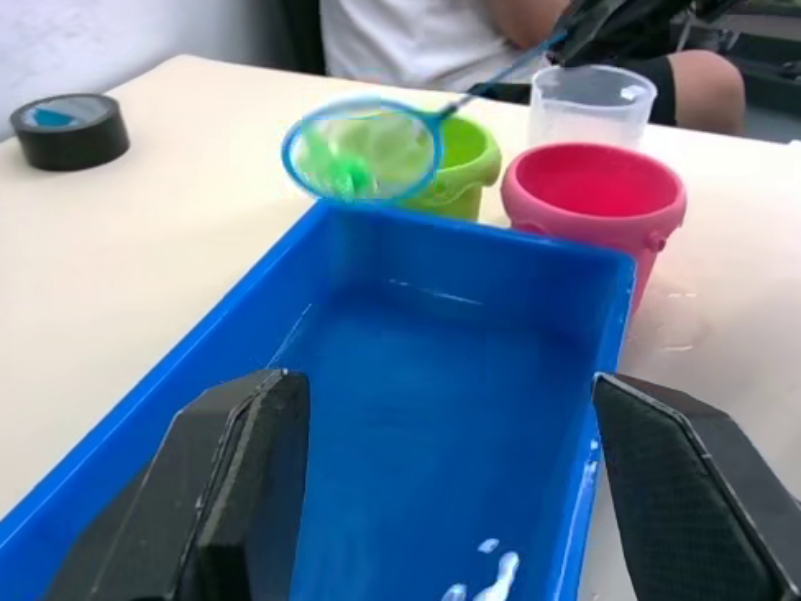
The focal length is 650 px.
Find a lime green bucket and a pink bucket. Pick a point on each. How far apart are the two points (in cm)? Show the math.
Lime green bucket: pixel (471, 163), depth ≈ 39.1 cm
Pink bucket: pixel (606, 196), depth ≈ 39.9 cm
Gap across the image ≈ 8.6 cm
Depth gap = 39.9 - 39.1 = 0.8 cm
Total distance = √(gap across the image² + depth gap²) = √(8.6² + 0.8²) = 8.6 cm
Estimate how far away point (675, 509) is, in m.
0.071
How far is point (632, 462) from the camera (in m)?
0.084
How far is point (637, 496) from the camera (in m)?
0.083
